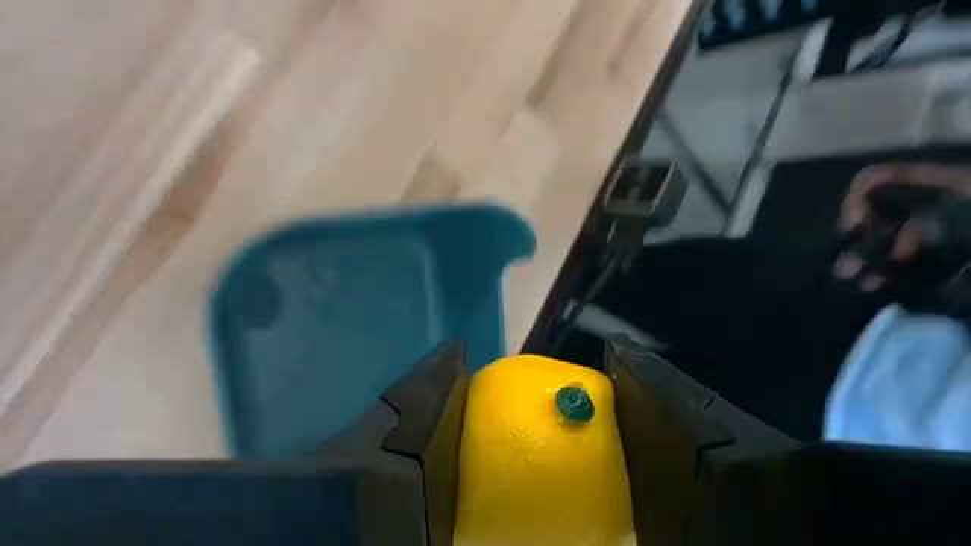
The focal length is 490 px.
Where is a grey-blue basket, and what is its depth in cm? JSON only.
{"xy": [357, 319], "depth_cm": 27.0}
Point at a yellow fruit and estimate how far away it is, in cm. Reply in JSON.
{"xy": [539, 439], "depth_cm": 8.4}
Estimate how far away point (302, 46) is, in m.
0.237
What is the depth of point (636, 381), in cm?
8.0
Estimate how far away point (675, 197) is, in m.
0.339
